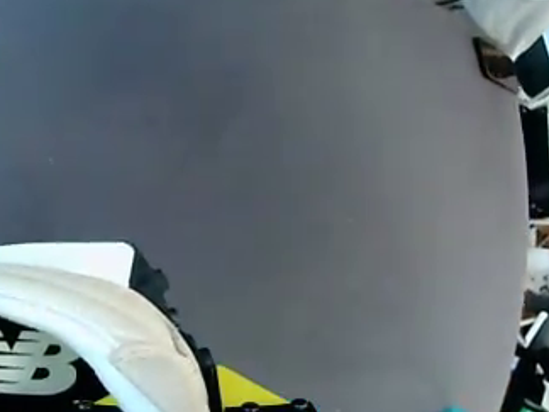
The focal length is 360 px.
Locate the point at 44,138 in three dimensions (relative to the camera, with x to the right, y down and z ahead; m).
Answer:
(-0.184, -0.060, 0.247)

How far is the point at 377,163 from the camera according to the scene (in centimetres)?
39.5

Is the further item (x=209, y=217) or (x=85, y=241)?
(x=209, y=217)

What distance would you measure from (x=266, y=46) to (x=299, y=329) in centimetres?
28.5

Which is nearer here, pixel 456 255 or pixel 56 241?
pixel 56 241

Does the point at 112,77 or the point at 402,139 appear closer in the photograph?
the point at 112,77

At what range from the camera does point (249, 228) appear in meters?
0.324

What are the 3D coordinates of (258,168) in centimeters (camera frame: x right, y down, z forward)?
(-1.4, -3.4, 32.9)

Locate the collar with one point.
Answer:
(165, 392)

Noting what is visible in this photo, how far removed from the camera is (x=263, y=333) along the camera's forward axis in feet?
1.075

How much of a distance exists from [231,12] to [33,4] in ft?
0.639

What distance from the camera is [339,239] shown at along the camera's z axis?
0.368m

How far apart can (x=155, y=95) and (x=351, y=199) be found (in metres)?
0.221

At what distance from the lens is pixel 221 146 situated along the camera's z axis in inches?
12.37

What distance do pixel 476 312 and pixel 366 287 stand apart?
10.53 inches

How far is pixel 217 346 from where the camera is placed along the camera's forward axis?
30.7 cm

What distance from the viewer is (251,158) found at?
32.7 centimetres

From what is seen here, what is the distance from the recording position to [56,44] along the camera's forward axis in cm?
25.1
